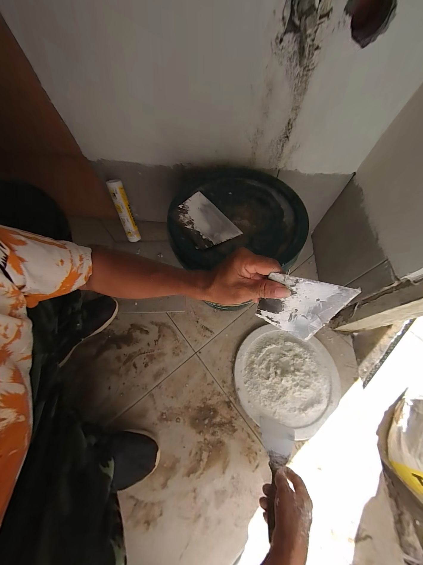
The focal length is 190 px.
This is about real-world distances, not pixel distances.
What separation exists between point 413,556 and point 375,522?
135 millimetres

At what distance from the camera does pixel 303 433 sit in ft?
1.654

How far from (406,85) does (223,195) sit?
45.9 centimetres

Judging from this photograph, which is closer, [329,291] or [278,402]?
[329,291]

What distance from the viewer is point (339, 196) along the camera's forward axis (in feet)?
2.110

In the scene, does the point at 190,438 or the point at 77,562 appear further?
the point at 190,438

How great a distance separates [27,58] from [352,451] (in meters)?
1.247

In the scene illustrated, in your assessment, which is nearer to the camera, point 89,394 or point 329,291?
point 329,291

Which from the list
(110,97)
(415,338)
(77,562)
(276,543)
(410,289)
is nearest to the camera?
(77,562)

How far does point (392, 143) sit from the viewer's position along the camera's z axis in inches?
18.60

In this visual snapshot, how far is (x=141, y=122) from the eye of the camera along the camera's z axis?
0.472 meters

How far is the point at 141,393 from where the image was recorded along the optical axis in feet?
1.837

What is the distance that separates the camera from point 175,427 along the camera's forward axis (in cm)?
52.7

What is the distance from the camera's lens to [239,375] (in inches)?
22.07

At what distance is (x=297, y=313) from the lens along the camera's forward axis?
27.3 cm

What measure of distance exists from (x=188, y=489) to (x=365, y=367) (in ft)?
2.187

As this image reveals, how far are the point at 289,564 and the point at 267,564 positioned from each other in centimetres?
3.3

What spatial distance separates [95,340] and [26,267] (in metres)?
0.480

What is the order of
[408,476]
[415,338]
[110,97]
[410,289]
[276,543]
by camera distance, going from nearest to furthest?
[276,543] → [410,289] → [110,97] → [408,476] → [415,338]

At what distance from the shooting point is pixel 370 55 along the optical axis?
1.214 ft

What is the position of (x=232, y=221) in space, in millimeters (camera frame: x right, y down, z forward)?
(47, -136, 417)

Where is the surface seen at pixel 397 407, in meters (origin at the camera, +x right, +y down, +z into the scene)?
(0.560, 0.375, 0.565)

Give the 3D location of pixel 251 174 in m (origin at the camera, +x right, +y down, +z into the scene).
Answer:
(0.100, -0.270, 0.471)
